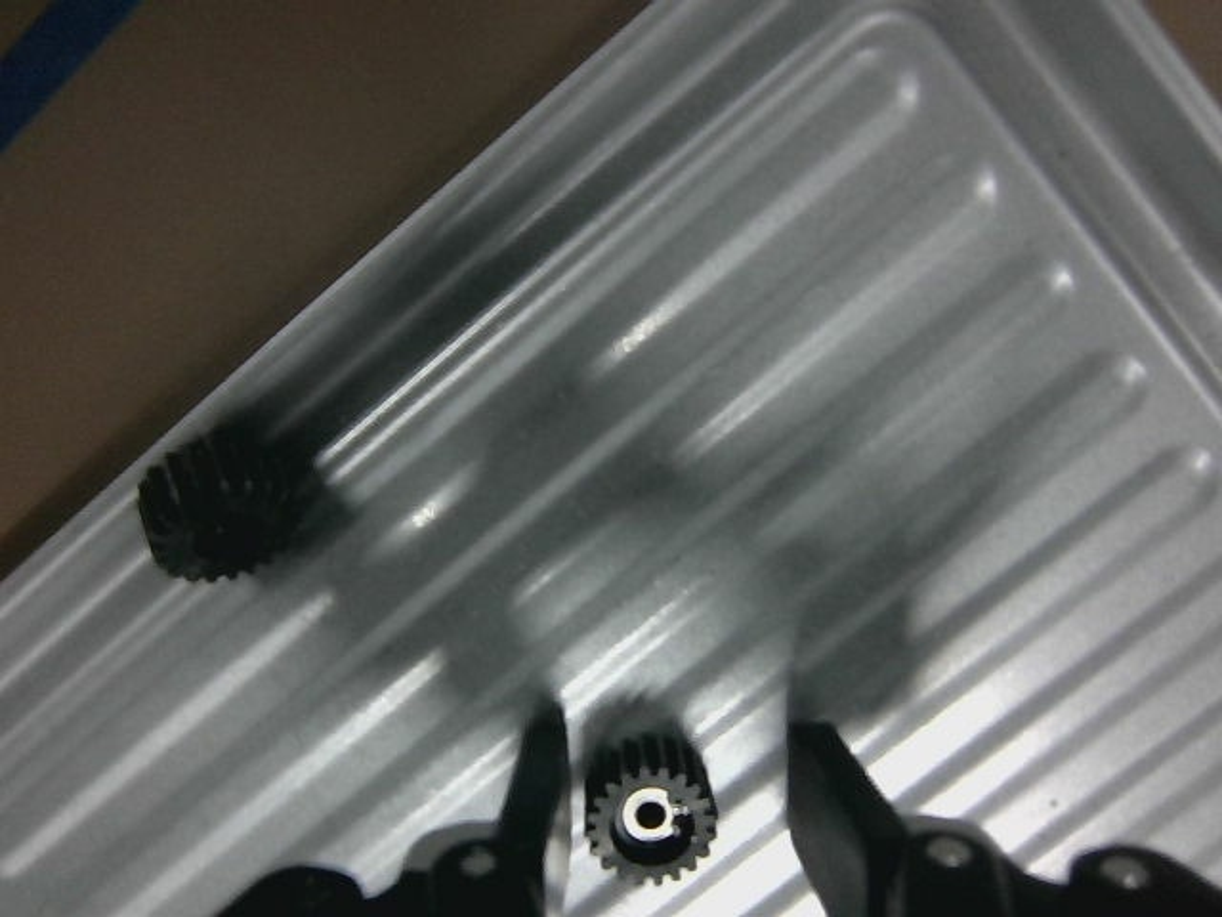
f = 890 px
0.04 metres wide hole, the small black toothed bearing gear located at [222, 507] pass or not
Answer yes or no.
Yes
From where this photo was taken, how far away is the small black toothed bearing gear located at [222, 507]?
Approximately 5.1 inches
